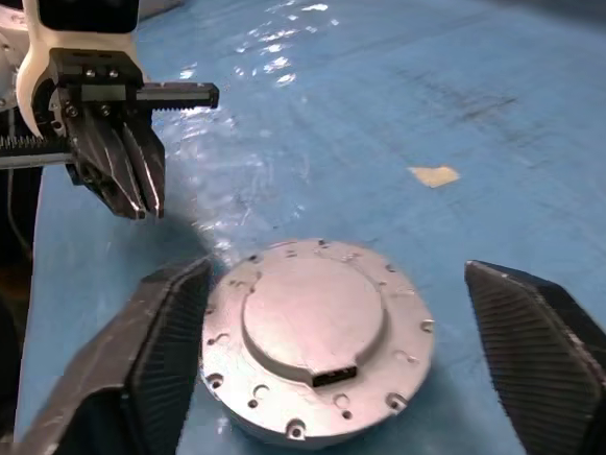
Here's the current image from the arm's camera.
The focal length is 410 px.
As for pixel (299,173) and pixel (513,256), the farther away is pixel (299,173).
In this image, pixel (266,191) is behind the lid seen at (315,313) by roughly 140 mm.
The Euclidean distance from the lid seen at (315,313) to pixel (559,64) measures 357 mm.
